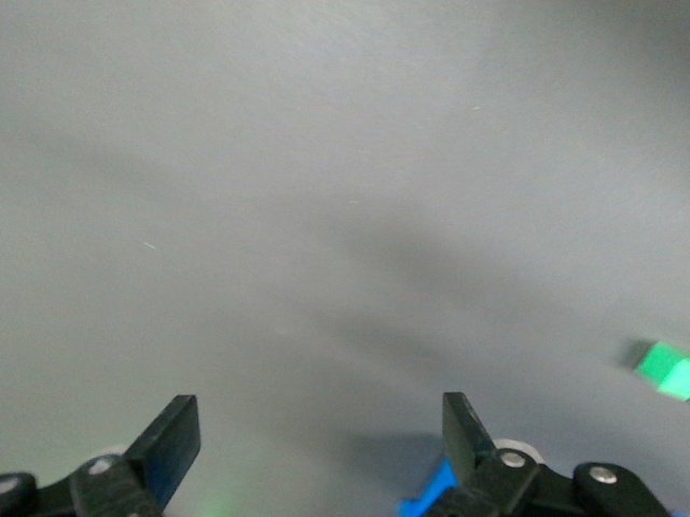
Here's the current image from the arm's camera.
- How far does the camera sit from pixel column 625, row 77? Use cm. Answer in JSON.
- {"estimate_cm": 34.6}
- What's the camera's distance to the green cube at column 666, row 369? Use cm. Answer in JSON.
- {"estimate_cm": 41.1}
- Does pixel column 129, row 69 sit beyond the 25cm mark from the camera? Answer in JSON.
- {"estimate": true}
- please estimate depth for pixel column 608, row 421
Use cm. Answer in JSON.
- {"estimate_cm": 46.1}
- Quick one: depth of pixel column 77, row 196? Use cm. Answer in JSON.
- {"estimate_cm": 40.5}
